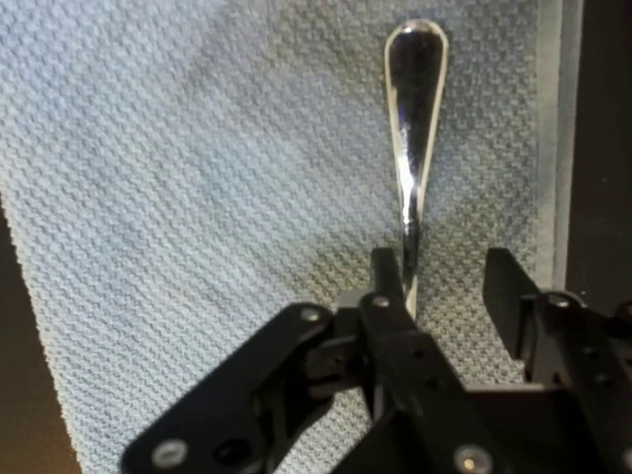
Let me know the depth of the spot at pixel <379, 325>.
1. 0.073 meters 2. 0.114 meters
2
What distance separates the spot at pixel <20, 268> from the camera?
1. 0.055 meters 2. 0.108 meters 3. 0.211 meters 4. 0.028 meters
3
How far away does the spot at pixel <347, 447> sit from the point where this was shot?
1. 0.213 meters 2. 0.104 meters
1
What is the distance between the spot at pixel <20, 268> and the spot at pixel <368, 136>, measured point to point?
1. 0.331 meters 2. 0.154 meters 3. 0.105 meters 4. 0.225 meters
2
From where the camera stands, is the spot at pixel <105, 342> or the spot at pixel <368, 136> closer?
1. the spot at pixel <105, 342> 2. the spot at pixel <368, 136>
2
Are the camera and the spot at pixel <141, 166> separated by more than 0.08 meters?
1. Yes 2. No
1
